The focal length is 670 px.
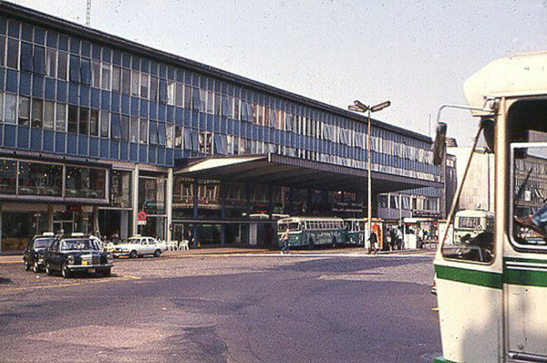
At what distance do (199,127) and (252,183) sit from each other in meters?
9.51

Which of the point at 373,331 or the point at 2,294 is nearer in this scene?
the point at 373,331

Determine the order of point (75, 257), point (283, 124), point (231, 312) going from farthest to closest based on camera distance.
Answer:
1. point (283, 124)
2. point (75, 257)
3. point (231, 312)

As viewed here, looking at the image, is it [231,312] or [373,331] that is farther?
[231,312]

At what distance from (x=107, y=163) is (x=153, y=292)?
107 feet

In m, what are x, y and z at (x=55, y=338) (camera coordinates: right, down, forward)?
(-3.53, 2.55, 10.90)

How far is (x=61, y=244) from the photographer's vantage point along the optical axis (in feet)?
86.3

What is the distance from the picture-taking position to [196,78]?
198 ft

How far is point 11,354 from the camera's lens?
9.53m

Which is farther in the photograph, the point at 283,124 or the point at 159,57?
the point at 283,124

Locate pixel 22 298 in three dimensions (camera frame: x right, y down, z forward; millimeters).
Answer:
(-6522, 3042, 17484)

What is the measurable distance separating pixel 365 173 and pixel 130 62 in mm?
25847

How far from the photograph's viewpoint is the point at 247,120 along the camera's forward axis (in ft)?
218

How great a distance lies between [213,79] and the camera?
6241cm

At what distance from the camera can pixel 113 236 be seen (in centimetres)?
4991

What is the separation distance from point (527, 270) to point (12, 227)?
140 ft

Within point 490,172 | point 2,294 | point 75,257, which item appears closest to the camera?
point 490,172

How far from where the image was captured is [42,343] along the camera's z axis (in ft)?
34.3

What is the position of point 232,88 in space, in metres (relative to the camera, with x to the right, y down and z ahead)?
(-3.90, -8.91, 64.81)

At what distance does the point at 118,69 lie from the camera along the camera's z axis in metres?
52.4

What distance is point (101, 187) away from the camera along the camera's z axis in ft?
163

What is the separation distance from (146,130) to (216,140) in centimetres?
911

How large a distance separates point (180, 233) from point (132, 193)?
23.0ft
